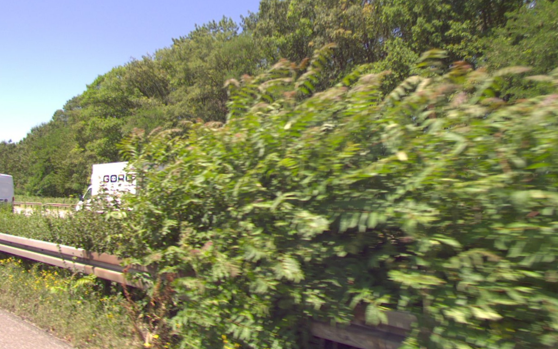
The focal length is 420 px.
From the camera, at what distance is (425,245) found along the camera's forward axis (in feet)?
8.12

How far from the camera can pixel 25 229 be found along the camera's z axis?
7.05 m

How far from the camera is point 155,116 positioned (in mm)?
45937

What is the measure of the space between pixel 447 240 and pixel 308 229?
0.96m

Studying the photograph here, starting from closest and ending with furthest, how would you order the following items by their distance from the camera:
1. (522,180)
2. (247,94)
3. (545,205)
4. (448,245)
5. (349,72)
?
(522,180) → (545,205) → (448,245) → (349,72) → (247,94)

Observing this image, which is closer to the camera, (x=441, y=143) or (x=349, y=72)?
(x=441, y=143)

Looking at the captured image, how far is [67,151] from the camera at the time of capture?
62440 mm

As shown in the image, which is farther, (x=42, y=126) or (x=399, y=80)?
(x=42, y=126)

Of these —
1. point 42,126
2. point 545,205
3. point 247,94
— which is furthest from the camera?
point 42,126

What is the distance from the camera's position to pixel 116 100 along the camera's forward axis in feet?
178

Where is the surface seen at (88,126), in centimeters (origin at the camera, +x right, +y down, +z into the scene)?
(-2397, -593, 5252)

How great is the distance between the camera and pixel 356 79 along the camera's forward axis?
3.08m

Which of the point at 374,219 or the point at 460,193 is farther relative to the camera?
the point at 374,219

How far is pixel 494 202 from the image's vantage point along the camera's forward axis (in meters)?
2.37

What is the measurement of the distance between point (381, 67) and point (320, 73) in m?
0.48

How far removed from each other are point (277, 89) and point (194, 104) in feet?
149

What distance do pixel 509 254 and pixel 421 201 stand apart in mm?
825

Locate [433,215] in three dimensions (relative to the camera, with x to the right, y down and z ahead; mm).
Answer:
(857, 222, 2390)

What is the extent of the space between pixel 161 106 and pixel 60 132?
27.9m

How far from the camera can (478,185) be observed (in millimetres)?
2244

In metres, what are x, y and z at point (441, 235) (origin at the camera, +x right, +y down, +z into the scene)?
(0.96, 0.35, 2.54)

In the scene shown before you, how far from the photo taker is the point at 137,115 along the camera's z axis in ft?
171

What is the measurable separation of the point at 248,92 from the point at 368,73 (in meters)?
1.12
